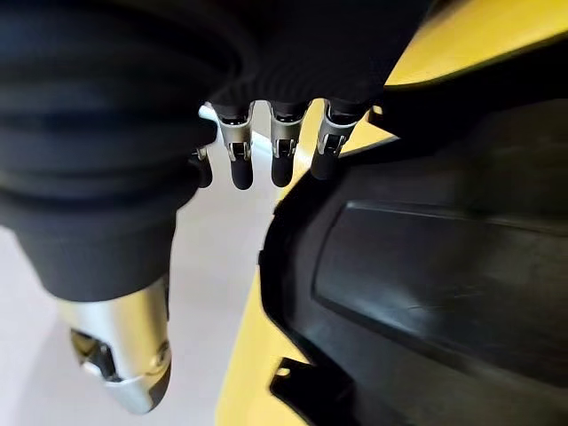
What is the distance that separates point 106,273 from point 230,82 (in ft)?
0.168

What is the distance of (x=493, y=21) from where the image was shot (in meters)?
0.152

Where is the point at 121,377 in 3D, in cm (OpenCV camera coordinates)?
(-4.4, 4.4, 8.2)

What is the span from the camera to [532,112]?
137 mm

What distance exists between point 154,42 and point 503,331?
0.546 feet

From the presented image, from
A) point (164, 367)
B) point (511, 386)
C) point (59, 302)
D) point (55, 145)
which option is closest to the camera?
point (55, 145)

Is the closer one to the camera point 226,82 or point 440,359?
point 226,82

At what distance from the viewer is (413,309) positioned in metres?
0.160

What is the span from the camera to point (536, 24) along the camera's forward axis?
0.445ft

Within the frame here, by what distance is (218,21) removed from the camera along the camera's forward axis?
0.159ft

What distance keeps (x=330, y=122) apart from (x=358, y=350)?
13.5cm

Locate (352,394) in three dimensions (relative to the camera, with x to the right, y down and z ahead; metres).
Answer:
(0.048, 0.098, 0.164)

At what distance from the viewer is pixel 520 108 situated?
0.462 ft

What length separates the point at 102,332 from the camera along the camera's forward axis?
0.073 m

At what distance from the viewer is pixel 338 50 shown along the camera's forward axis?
0.067 metres

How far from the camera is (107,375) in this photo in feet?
0.264

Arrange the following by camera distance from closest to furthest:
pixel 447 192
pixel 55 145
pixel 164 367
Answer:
pixel 55 145
pixel 164 367
pixel 447 192

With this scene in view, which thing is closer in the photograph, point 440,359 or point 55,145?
point 55,145

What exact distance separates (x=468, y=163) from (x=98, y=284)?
0.184 m

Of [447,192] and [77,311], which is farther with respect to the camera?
[447,192]

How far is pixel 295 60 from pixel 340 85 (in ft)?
0.062

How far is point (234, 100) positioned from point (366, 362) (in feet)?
0.528

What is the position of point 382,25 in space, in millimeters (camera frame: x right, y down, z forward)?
(25, -44, 61)
